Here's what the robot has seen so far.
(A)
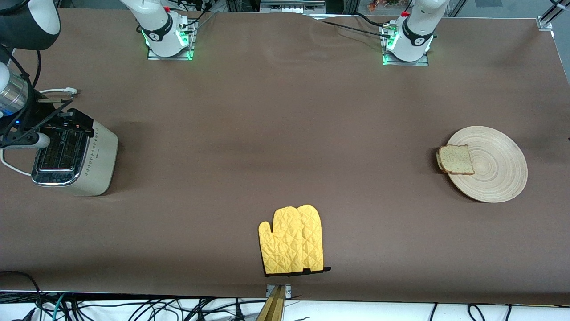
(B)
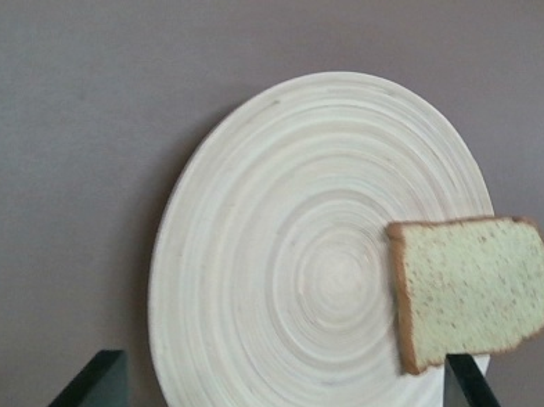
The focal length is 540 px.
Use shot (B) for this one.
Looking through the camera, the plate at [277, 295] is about 14.4 in away.
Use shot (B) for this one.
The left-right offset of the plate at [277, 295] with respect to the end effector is 0.8 in to the left.
